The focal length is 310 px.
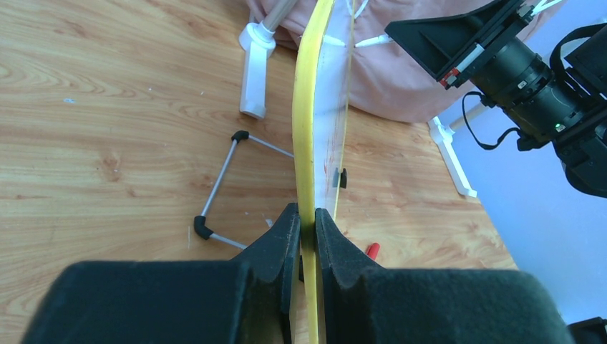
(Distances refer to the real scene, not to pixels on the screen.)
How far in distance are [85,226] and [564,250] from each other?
2.879ft

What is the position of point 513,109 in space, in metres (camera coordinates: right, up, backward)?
(0.212, 0.068, -0.317)

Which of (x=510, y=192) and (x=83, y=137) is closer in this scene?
(x=83, y=137)

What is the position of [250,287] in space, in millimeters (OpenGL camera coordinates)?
(-7, -14, -38)

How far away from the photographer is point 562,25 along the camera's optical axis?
716mm

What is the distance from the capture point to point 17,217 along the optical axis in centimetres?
22.6

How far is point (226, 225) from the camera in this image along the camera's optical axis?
32.2 centimetres

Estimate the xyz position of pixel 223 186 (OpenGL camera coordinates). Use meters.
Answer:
(-0.096, -0.013, -0.346)

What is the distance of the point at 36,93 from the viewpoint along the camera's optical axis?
279 mm

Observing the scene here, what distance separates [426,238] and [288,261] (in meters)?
0.504

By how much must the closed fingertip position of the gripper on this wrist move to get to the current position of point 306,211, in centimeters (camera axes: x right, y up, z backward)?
(0.0, 0.4, 2.8)

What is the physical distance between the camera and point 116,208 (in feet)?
0.882

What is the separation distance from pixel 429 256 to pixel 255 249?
485 mm

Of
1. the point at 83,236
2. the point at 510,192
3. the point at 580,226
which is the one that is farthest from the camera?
the point at 510,192

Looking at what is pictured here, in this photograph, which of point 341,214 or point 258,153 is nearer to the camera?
point 258,153

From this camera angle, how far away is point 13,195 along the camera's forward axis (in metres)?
0.231

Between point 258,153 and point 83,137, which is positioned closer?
point 83,137

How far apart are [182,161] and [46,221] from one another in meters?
0.128

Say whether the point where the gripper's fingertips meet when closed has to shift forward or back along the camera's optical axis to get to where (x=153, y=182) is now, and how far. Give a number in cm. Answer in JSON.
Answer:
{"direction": "forward", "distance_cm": 15.1}

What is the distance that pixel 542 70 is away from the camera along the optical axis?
296 mm

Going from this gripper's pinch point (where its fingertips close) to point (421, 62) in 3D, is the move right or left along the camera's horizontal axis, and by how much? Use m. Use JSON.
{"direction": "right", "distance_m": 0.124}

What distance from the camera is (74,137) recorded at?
10.94 inches

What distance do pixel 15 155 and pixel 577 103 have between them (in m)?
0.501

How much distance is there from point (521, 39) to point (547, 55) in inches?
13.89

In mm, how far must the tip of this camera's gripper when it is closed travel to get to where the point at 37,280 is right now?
209

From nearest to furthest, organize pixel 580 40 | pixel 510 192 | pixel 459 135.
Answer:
pixel 580 40, pixel 510 192, pixel 459 135

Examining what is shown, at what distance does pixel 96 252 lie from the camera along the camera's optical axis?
24.3 centimetres
